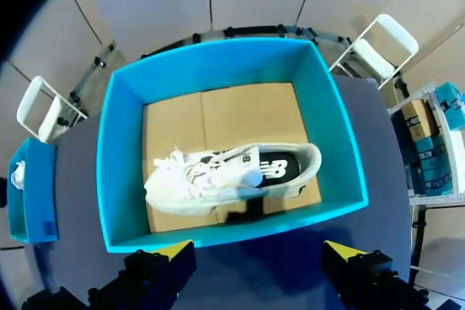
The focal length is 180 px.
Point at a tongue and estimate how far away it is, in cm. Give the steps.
Location: (241, 170)
Edge pixels: (237, 154), (237, 186)
Size in pixels = 186 − 154 = 32 px
Actual size ≈ 4.3 cm
Distance from the camera = focal length × actual size / size in pixels = 180 × 4.3 / 32 = 24.2 cm
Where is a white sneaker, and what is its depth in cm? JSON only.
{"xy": [192, 183], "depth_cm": 23.8}
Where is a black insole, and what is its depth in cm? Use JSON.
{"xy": [280, 166], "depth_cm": 29.1}
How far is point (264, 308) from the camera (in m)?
0.31
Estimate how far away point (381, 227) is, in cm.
36.4
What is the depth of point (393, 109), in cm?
107.8
